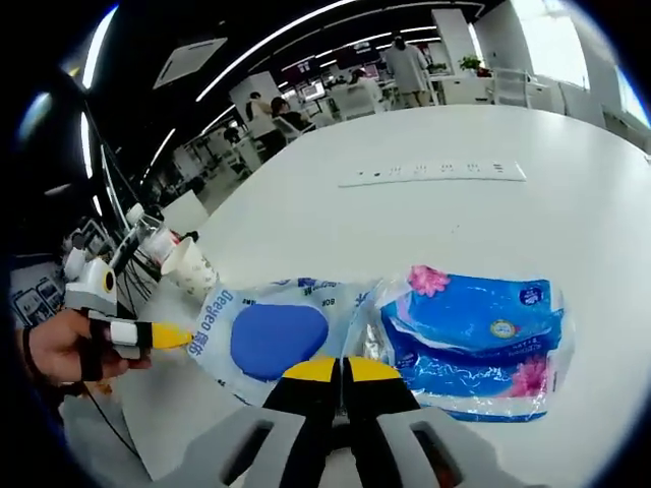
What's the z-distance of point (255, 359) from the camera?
About 16.6 cm.
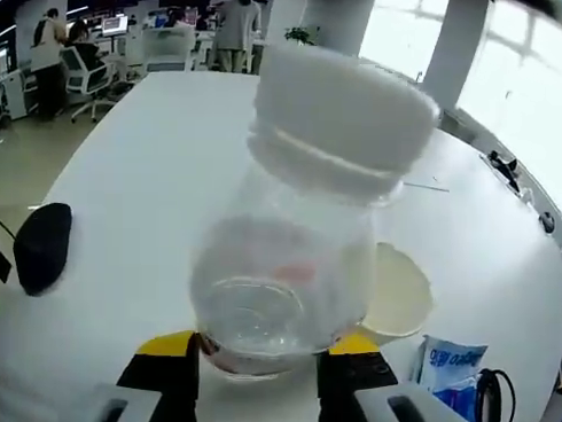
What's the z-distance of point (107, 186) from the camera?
About 23.6 cm.
